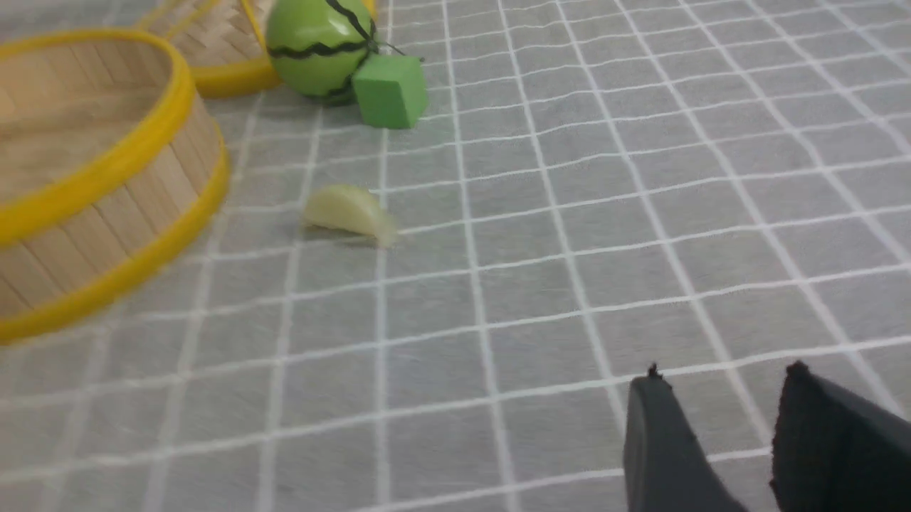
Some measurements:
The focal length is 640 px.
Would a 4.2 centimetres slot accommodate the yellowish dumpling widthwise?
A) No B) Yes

B)

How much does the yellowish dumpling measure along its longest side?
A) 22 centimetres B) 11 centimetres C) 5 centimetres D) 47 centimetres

C)

